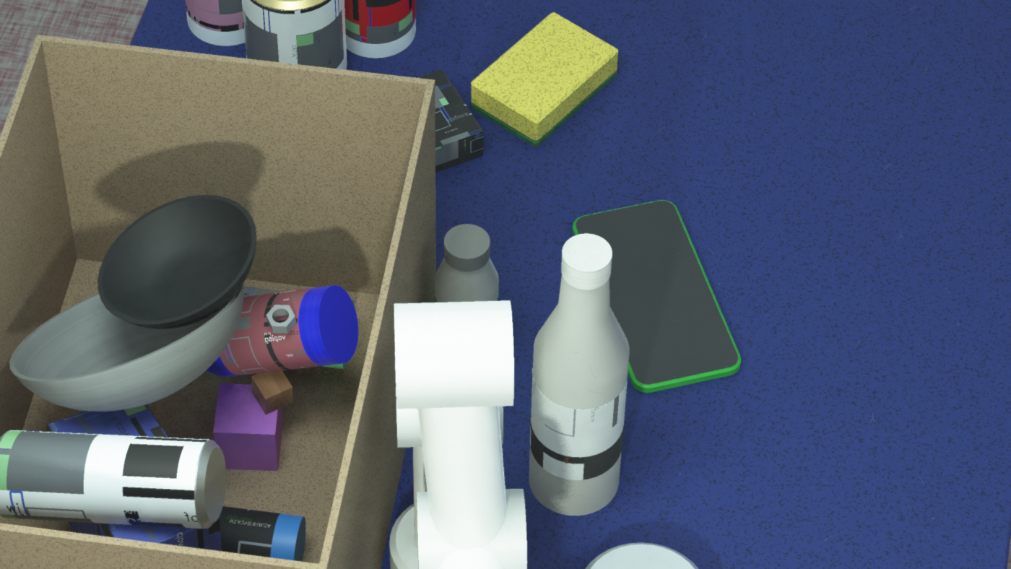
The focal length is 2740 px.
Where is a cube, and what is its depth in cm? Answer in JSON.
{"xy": [271, 391], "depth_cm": 178.5}
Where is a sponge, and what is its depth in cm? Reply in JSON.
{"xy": [544, 79], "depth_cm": 201.7}
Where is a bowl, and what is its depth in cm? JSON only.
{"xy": [113, 344], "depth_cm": 176.9}
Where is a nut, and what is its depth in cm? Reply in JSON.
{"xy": [278, 313], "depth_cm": 174.4}
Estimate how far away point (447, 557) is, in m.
1.58
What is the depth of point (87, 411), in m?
1.71
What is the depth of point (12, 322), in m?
1.78
